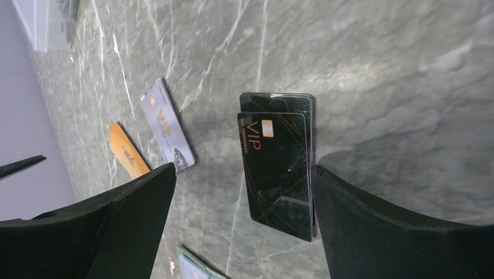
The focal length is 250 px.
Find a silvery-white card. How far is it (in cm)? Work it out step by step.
Pixel: (173, 146)
Opposite edges: (150, 88), (183, 169)
Apparent size = √((183 − 150)² + (169 − 88)²) = 87 px
Physical size ≈ 8.7 cm
Depth = focal length × physical size / apparent size = 250 × 8.7 / 87 = 25.0 cm
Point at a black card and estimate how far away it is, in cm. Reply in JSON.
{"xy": [273, 139], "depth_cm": 16.3}
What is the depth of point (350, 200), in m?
0.09
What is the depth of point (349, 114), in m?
0.13
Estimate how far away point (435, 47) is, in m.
0.10
